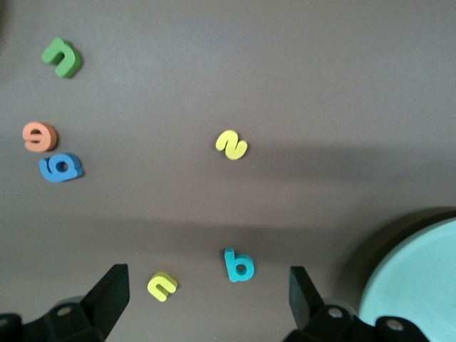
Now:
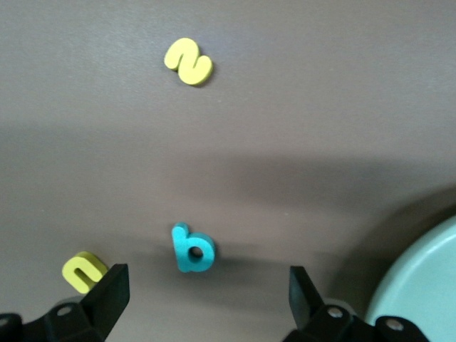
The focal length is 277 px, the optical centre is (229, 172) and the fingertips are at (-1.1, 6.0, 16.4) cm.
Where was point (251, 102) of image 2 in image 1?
[275, 167]
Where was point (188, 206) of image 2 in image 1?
[234, 237]
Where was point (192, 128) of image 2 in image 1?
[236, 186]
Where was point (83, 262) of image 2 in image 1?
[161, 279]
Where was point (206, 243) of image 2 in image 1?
[248, 261]
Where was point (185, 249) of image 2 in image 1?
[234, 266]
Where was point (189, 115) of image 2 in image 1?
[233, 178]
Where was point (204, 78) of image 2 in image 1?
[243, 155]
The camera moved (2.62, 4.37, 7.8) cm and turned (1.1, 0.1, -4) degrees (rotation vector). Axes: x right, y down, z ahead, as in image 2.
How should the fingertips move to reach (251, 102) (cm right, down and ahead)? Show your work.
In image 1: (275, 167)
Lens distortion: small
Without the rotation = (275, 167) rotated by (-1.1, -0.1, 4) degrees = (275, 176)
Shift in y = 176 - 102 = 74 px
Pixels from centre = 176 - 172 = 4 px
Depth = (focal length × move down - pixels from centre × move ahead) / shift = (277 × 4.37 - 4 × 7.8) / 74 = (1210.49 - 31.2) / 74 = 1179.29 / 74 = 15.9 cm
Right of the camera = (x - centre x) × depth / focal length = (251 - 229) × 15.9 / 277 = 1.3 cm
Down from the camera = (y - centre y) × depth / focal length = (102 - 172) × 15.9 / 277 = -4.0 cm
Offset = (right, down, depth) - fingertips = (1.3, -4.0, 15.9) - (-1.1, 6.0, 16.4) = (2.4, -10.0, -0.5) cm
If I closed now, would that point be between the fingertips? no
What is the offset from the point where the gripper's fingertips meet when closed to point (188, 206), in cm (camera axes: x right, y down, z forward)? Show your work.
In image 1: (234, 237)
Lens distortion: small
Without the rotation = (234, 237) rotated by (-1.1, -0.1, 4) degrees = (229, 243)
Shift in x = 229 - 188 = 41 px
Pixels from centre = 229 - 229 = 0 px
Depth = (focal length × move right - pixels from centre × move ahead) / shift = (277 × 2.62 - 0 × 7.8) / 41 = (725.74 - 0) / 41 = 725.74 / 41 = 17.7 cm
Right of the camera = (x - centre x) × depth / focal length = (188 - 229) × 17.7 / 277 = -2.6 cm
Down from the camera = (y - centre y) × depth / focal length = (206 - 172) × 17.7 / 277 = 2.2 cm
Offset = (right, down, depth) - fingertips = (-2.6, 2.2, 17.7) - (-1.1, 6.0, 16.4) = (-1.5, -3.8, 1.3) cm
If I closed now, would that point be between the fingertips? no
